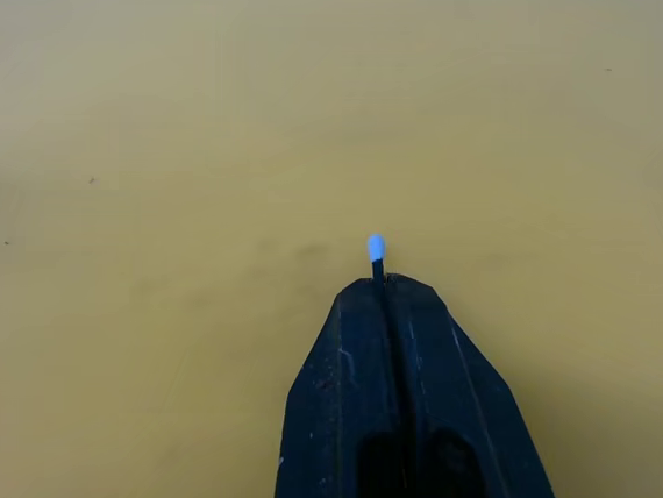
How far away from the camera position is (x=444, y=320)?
0.076 m

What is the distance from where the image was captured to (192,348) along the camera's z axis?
0.326ft

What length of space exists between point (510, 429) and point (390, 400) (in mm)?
16

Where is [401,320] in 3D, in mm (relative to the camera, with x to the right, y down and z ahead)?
(12, 12, 77)

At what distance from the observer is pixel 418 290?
8.7cm

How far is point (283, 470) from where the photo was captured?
58mm

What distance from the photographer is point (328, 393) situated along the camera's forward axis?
0.213 feet

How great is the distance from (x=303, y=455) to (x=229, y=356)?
0.139 feet

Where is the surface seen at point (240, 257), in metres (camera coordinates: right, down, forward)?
(-0.023, 0.002, 0.116)

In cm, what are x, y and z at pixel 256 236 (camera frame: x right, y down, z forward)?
(-2.0, -0.3, 12.0)

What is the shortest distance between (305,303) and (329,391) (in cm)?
4.1

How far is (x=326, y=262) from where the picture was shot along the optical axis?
0.113m

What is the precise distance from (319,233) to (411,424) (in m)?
0.065

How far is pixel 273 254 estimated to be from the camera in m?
0.115

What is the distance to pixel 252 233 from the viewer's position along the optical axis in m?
0.120

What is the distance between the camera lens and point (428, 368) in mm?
67
